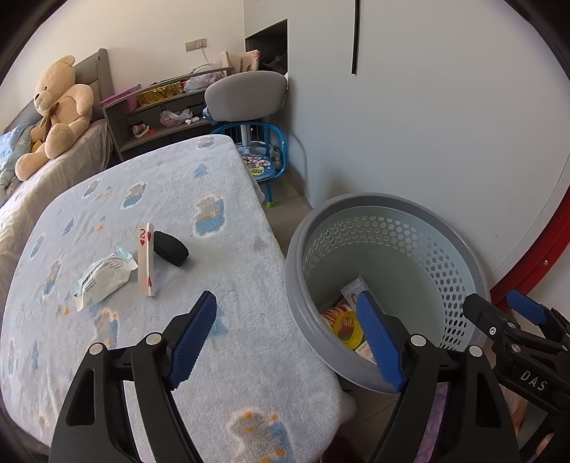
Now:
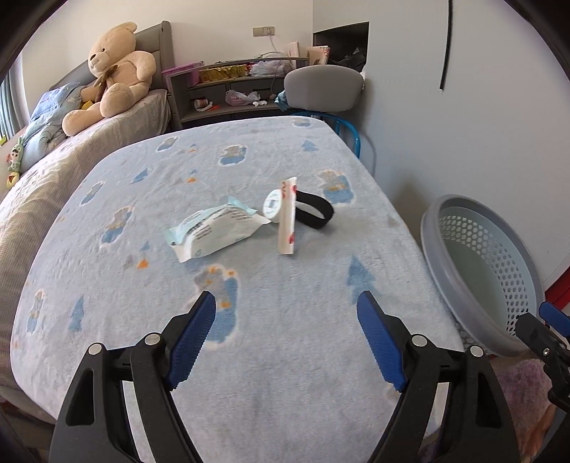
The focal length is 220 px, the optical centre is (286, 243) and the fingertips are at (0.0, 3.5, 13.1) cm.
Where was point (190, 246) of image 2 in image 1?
[83, 297]
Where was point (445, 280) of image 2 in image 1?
[296, 313]
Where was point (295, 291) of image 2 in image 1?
[153, 329]
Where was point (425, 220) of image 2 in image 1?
[291, 241]
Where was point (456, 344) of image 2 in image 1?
[324, 382]
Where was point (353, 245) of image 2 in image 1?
[209, 279]
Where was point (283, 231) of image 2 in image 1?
[144, 275]
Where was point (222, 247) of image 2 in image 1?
[109, 294]
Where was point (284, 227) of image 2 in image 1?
[144, 272]
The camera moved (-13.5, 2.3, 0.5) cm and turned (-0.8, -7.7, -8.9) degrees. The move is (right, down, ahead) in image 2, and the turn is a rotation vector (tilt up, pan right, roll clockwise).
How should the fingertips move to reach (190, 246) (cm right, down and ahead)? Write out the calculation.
Same point in image 1: (83, 297)
Lens distortion: too large to triangulate
Depth by eye ≈ 19.9 cm
Right of the camera ≈ -9.3 cm
Down from the camera ≈ 0.3 cm
Offset = (right, down, depth) − fingertips = (-9.3, 0.3, 19.9) − (0.0, 3.5, 13.1) = (-9.3, -3.2, 6.8) cm
Would the fingertips close on that exact spot? no
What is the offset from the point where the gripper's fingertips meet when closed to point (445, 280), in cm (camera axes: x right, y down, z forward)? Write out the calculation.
Same point in image 1: (296, 313)
Lens distortion: too large to triangulate
Depth by eye ≈ 17.6 cm
Right of the camera ≈ 15.9 cm
Down from the camera ≈ 3.7 cm
Offset = (right, down, depth) − fingertips = (15.9, 3.7, 17.6) − (0.0, 3.5, 13.1) = (15.9, 0.2, 4.5) cm
Would the fingertips close on that exact spot? no
